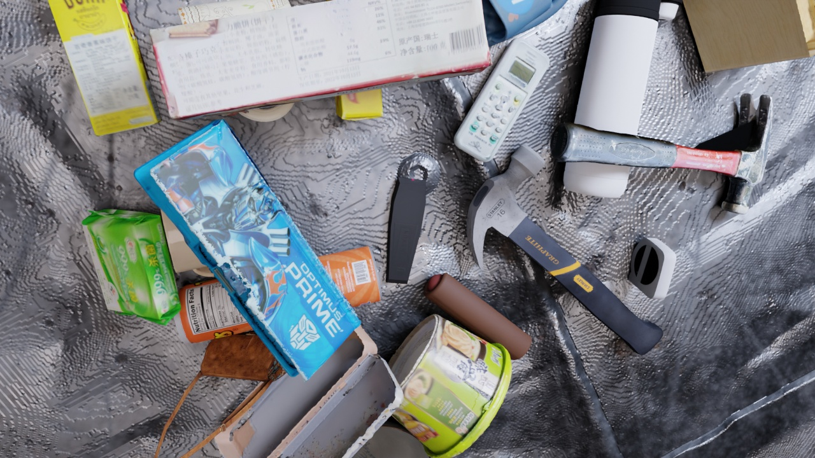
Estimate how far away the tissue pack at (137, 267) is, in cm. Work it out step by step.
Edges: (120, 209), (148, 320)
True size across the view ≈ 11.4 cm
Size in pixels = √((148 - 120)² + (320 - 209)²) = 114 px
Focal length ≈ 580 px
Depth = focal length × true size / size in pixels = 580 × 11.4 / 114 = 58.0 cm
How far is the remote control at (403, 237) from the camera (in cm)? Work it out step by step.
Edges: (412, 178), (396, 283)
True size across the view ≈ 12.1 cm
Size in pixels = √((412 - 396)² + (283 - 178)²) = 106 px
Depth = focal length × true size / size in pixels = 580 × 12.1 / 106 = 66.2 cm
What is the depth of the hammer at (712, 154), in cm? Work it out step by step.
Edges: (551, 134), (766, 157)
True size across the view ≈ 23.2 cm
Size in pixels = √((766 - 551)² + (157 - 134)²) = 216 px
Depth = focal length × true size / size in pixels = 580 × 23.2 / 216 = 62.3 cm
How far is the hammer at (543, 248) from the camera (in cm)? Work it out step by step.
Edges: (513, 152), (650, 350)
True size across the view ≈ 29.0 cm
Size in pixels = √((650 - 513)² + (350 - 152)²) = 241 px
Depth = focal length × true size / size in pixels = 580 × 29.0 / 241 = 69.8 cm
